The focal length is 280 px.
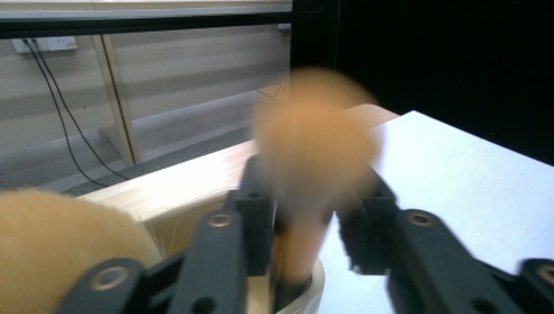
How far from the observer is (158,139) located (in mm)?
1506

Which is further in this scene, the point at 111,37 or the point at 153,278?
the point at 111,37

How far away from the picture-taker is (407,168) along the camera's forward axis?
1.275 ft

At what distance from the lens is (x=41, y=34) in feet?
2.263

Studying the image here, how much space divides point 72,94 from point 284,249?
1305 millimetres

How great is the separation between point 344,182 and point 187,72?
1.447 metres

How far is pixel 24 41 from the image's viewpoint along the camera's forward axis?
926 millimetres

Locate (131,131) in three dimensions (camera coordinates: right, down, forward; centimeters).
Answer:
(-68.9, -12.0, 133.1)

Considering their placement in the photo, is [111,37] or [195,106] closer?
[111,37]

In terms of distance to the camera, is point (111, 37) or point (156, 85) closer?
point (111, 37)

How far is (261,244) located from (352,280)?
0.195 meters

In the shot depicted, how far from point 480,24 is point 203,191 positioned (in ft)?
3.383

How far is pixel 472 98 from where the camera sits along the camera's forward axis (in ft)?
3.202

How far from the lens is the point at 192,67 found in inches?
54.84

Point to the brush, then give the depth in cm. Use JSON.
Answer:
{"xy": [314, 143], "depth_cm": 8.0}

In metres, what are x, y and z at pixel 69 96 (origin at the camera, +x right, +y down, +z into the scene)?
(-0.804, -0.235, 1.089)

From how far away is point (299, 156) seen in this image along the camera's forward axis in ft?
0.264

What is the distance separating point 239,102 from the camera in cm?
171.2
